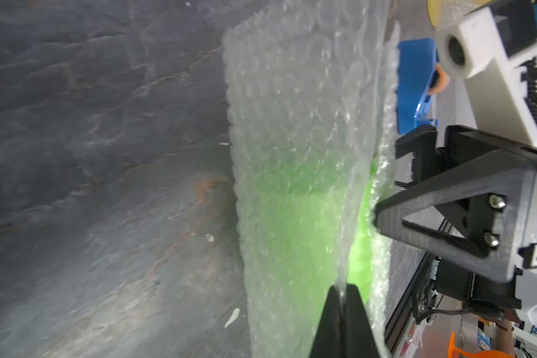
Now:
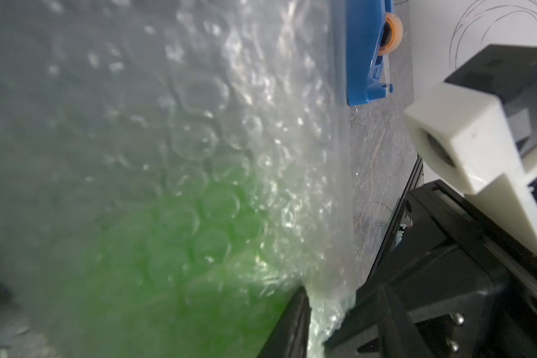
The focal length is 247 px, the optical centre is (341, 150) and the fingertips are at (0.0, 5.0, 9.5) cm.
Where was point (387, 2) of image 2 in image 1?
[437, 55]
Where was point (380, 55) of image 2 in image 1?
[429, 94]
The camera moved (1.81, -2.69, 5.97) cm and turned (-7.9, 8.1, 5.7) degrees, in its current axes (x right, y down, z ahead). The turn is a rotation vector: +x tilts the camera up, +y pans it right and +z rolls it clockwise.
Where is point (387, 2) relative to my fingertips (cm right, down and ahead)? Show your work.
In image 1: (437, 55)
Lens distortion: small
With the camera's turn undone = (437, 55) rotated by (7.9, -8.1, -5.7) degrees = (392, 11)
Disparity in y = 11 − 2 = 9 px, too small to triangulate
Depth ≈ 26.2 cm
Right of the camera ≈ 4.9 cm
Down from the camera ≈ -14.7 cm
Offset = (right, down, depth) − fingertips = (4.9, -14.7, 26.2) − (0.0, 5.0, 9.5) = (4.9, -19.7, 16.7) cm
Between the fingers? no
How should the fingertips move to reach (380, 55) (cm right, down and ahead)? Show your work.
In image 1: (429, 94)
Lens distortion: small
With the camera's turn undone = (429, 94) rotated by (7.9, -8.1, -5.7) degrees = (387, 53)
Disparity in x = 387 − 380 = 7 px, too small to triangulate
Depth ≈ 27.4 cm
Right of the camera ≈ 4.3 cm
Down from the camera ≈ -10.0 cm
Offset = (right, down, depth) − fingertips = (4.3, -10.0, 27.4) − (0.0, 5.0, 9.5) = (4.3, -15.0, 17.9) cm
Between the fingers? no
